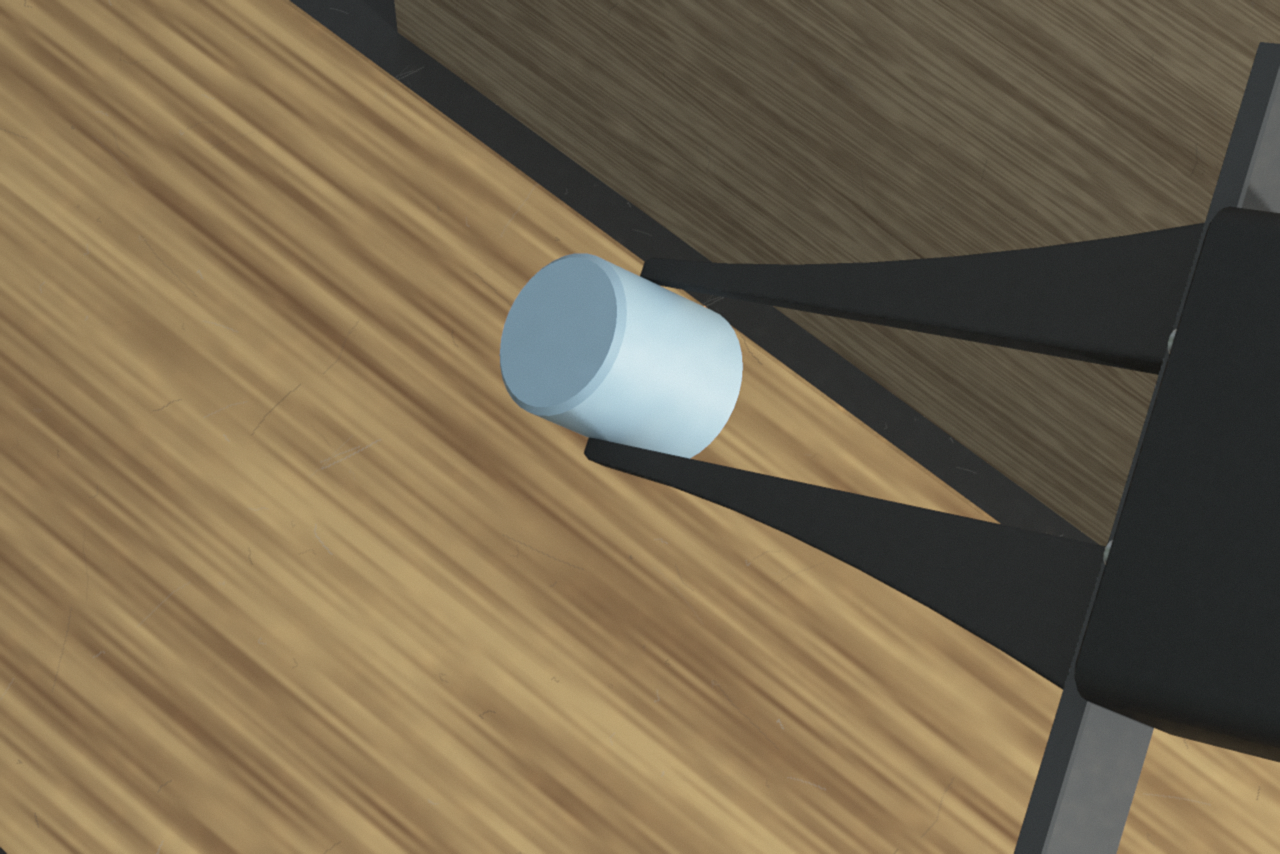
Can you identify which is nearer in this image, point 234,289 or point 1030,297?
point 1030,297

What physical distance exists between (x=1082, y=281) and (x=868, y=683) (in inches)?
11.02

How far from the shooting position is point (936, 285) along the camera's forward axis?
644mm

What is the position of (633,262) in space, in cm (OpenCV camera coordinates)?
(-0.2, -4.0, 94.5)

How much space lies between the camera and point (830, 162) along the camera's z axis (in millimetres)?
1561

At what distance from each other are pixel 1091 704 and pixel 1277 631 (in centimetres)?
3.9

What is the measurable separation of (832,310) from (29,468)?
314 mm

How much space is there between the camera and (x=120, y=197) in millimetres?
955

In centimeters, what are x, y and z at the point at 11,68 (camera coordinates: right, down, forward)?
(-15.7, -9.0, 97.4)

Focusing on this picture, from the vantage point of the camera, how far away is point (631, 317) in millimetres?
675

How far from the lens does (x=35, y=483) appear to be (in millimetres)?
917

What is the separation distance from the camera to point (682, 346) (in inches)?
26.93

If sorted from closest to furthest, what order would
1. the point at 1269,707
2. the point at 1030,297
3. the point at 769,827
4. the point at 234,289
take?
the point at 1269,707
the point at 1030,297
the point at 769,827
the point at 234,289

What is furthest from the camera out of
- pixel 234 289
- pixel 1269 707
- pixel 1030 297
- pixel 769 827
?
pixel 234 289

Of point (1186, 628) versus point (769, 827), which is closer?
point (1186, 628)

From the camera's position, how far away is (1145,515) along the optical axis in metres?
0.59

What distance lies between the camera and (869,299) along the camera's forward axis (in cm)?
65.3

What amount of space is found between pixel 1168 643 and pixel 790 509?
93 mm

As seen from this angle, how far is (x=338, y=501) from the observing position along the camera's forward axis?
0.91m

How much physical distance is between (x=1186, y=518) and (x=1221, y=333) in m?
0.03

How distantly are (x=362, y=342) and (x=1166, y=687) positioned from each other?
0.39m

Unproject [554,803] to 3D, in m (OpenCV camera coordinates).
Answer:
(-0.019, 0.085, 0.875)
